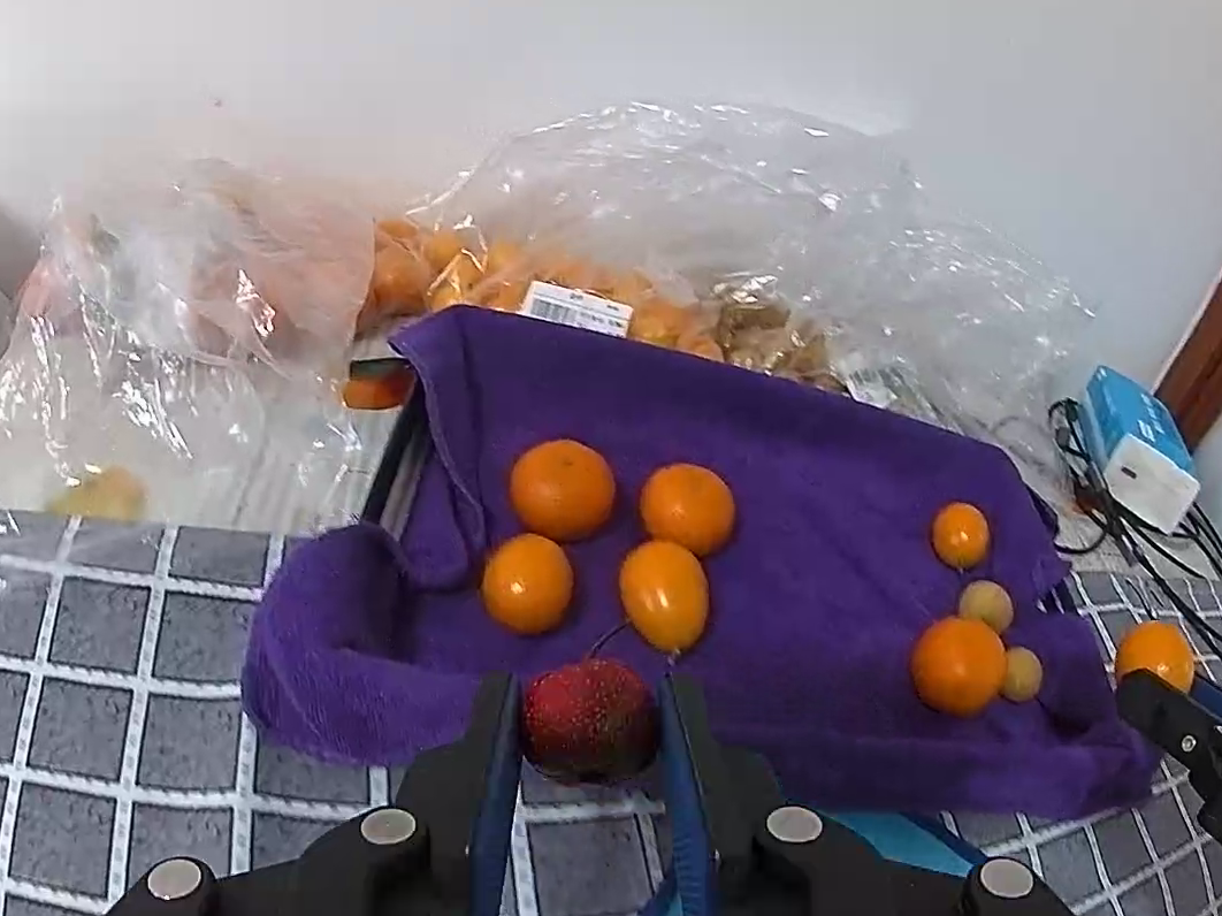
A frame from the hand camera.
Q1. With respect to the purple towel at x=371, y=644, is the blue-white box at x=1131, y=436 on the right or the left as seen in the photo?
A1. right

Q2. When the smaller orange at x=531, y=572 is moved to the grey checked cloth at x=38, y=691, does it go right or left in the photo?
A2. left

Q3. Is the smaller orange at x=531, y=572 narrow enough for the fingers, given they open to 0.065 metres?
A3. yes

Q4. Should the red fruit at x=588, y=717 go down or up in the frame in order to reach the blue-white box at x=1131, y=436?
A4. up

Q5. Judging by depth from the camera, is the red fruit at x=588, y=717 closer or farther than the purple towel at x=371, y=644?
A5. closer

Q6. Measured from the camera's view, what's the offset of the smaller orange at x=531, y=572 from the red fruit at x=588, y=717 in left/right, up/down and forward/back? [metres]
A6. left 0.019 metres, up 0.012 metres and forward 0.127 metres

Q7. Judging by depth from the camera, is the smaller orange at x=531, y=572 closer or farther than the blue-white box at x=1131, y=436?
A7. closer

